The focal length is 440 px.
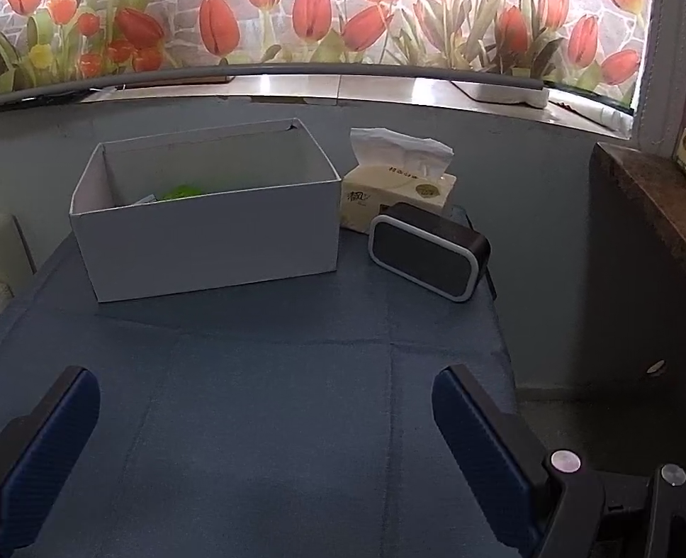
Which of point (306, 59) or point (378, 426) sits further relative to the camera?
point (306, 59)

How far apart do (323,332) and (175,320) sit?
0.156m

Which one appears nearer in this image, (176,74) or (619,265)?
(176,74)

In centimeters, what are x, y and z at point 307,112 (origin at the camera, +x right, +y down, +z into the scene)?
(-5.0, -26.6, 66.3)

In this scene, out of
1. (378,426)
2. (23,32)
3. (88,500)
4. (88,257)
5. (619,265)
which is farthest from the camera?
(619,265)

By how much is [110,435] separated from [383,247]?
0.355 meters

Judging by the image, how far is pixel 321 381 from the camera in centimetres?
39.2

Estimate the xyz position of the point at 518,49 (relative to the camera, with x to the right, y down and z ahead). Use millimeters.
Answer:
(301, -358, 598)

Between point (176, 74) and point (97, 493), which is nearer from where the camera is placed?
point (97, 493)

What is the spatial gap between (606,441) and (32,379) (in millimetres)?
1265

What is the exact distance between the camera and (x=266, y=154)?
23.75 inches

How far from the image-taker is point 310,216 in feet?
1.504

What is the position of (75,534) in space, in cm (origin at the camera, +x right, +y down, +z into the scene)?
(-19.0, 20.2, 24.4)

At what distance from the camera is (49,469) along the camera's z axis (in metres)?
0.073

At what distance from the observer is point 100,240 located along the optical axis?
393 millimetres

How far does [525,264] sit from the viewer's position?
820 mm

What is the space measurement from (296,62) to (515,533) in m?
0.662

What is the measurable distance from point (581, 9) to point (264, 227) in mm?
629

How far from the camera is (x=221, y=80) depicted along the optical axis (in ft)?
2.272

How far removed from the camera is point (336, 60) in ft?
1.990

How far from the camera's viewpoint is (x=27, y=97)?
57.7 centimetres

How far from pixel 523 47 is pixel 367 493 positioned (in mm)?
664

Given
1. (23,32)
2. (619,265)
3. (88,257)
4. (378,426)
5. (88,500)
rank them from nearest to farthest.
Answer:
(88,500)
(378,426)
(88,257)
(23,32)
(619,265)
